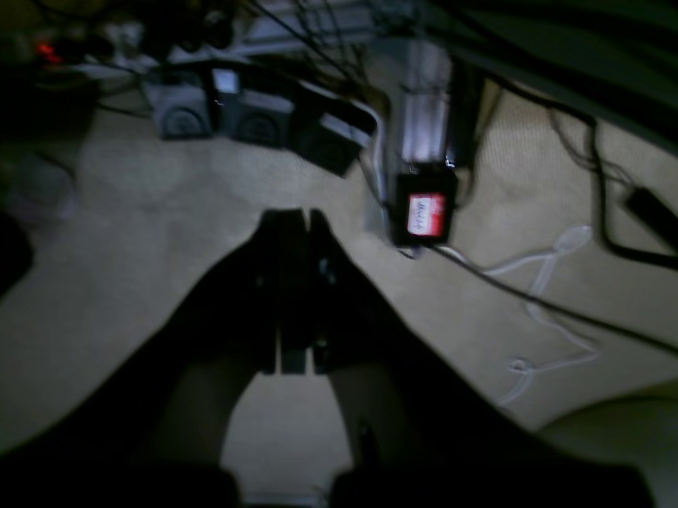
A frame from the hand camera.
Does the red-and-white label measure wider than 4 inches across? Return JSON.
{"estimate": false}
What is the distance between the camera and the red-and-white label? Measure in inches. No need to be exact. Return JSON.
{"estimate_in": 26}
